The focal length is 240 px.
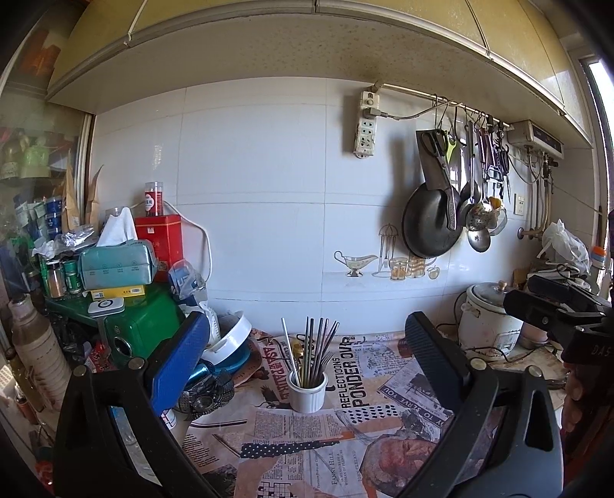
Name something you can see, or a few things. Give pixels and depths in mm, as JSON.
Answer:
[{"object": "newspaper-print cloth", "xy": [368, 387], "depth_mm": 537}]

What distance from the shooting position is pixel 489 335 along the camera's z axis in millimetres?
524

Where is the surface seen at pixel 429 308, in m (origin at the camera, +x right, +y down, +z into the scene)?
(0.428, 0.216, 0.729)

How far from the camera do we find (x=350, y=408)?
0.46m

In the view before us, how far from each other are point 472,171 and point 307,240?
54.5cm

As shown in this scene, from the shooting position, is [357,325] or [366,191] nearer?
[366,191]

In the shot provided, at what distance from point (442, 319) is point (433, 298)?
0.365ft

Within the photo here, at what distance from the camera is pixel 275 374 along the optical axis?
591mm

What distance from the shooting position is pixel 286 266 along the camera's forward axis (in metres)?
0.67

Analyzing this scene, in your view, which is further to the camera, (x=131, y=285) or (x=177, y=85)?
(x=177, y=85)

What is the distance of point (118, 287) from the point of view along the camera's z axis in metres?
0.42

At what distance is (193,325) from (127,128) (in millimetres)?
843

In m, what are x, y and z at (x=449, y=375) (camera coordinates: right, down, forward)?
(0.054, 0.049, 0.068)

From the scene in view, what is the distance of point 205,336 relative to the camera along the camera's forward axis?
108 mm

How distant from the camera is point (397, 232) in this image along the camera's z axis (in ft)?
2.19

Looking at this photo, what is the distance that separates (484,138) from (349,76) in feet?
1.51

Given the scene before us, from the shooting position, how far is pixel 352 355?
2.227 ft

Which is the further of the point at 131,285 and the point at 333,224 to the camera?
the point at 333,224
